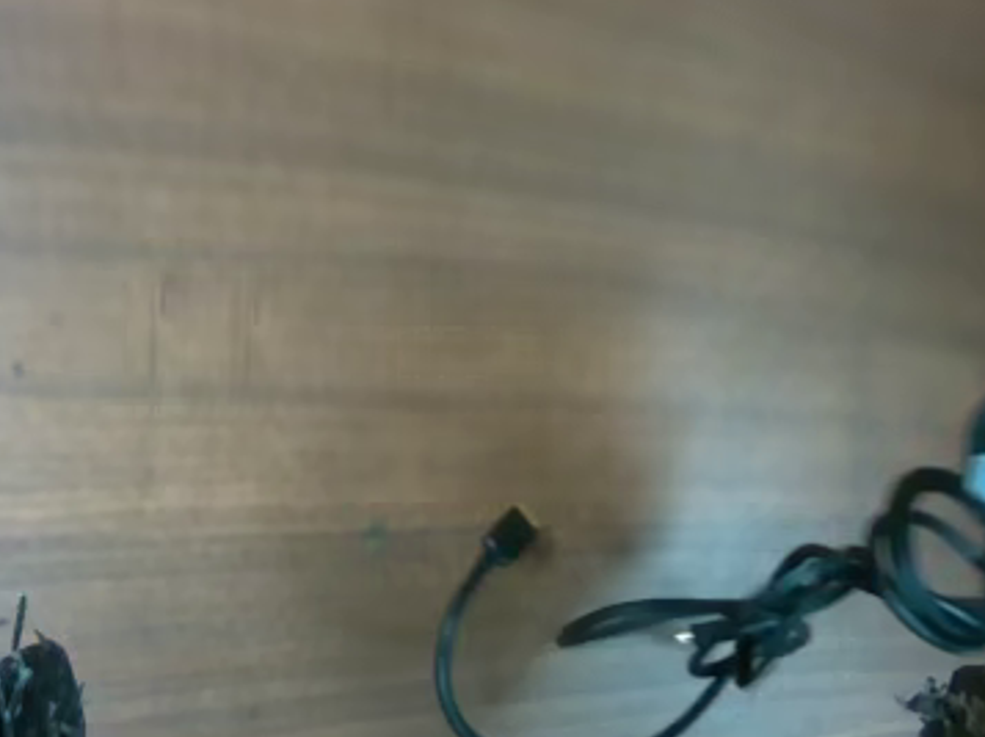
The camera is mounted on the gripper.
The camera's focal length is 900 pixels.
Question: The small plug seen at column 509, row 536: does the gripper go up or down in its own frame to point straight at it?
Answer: down

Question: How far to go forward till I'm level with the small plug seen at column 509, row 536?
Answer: about 26.1 centimetres

